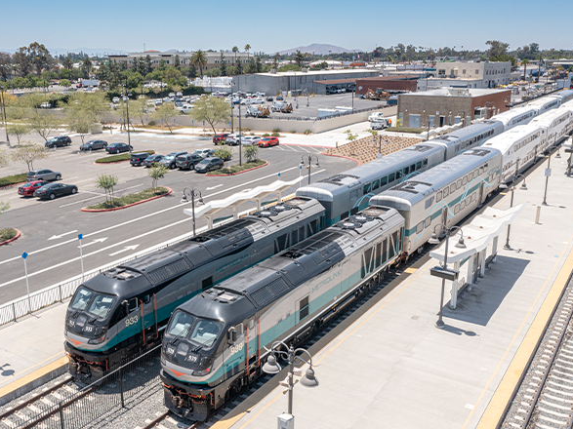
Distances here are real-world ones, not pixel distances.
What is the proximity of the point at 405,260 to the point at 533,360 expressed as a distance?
10.2 metres

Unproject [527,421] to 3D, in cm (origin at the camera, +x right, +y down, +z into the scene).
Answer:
(775, 667, 1696)

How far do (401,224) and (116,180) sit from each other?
25.6 m

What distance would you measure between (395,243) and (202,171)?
33.1 m

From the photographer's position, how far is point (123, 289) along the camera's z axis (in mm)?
19127

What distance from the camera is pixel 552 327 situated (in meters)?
23.4

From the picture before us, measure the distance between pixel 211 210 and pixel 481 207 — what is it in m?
23.3

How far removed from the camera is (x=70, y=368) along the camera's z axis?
19.9 m

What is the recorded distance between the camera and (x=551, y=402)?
1808 centimetres

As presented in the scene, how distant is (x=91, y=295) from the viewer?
764 inches

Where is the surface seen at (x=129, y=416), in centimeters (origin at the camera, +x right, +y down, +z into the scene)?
(-525, 677, 1749)

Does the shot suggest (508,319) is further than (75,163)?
No

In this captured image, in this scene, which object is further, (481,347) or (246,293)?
(481,347)

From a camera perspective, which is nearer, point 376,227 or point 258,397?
point 258,397

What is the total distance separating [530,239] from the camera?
3470 cm

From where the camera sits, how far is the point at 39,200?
47.2m

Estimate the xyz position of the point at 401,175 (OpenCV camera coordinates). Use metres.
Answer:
(8.24, -2.83, 37.65)

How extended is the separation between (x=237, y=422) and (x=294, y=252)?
24.0ft

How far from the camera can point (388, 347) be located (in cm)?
2154

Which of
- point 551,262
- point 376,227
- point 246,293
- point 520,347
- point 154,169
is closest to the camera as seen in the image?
point 246,293

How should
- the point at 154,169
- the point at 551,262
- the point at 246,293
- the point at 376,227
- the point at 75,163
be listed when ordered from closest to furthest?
the point at 246,293 → the point at 376,227 → the point at 551,262 → the point at 154,169 → the point at 75,163

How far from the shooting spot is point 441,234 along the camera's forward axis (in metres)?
34.6

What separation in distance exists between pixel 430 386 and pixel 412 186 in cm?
1446
